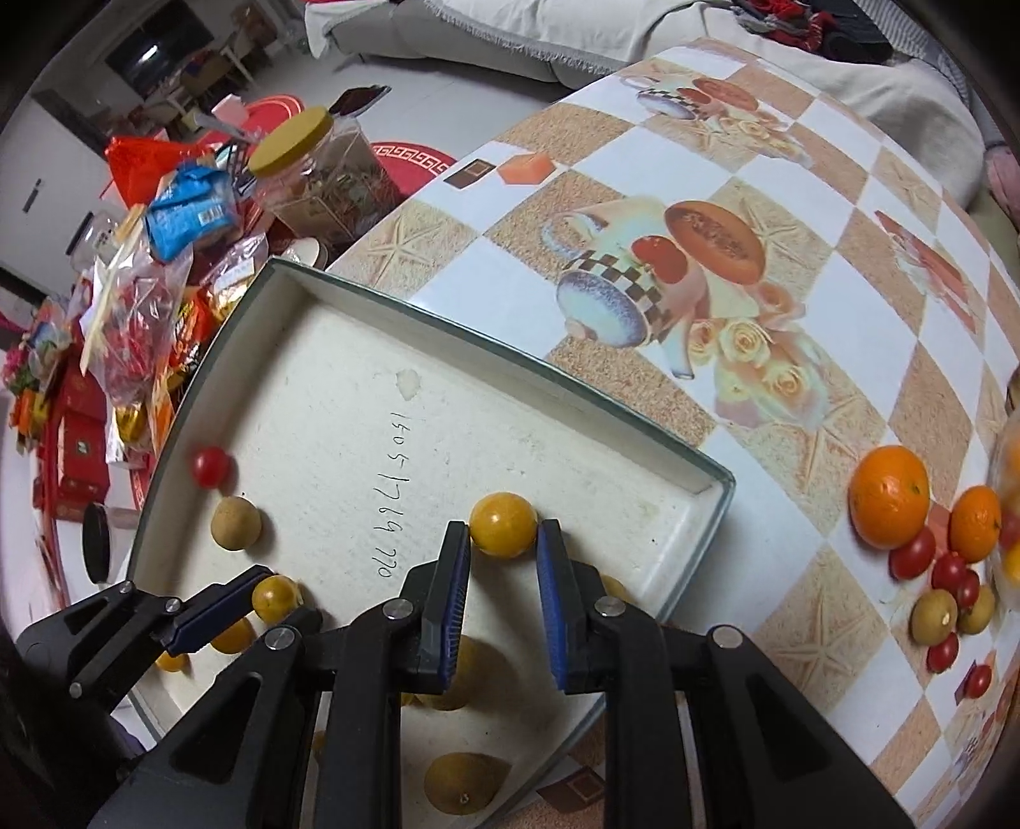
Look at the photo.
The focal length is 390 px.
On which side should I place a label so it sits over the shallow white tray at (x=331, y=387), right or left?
Left.
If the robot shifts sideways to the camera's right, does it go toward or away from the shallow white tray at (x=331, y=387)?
Away from.
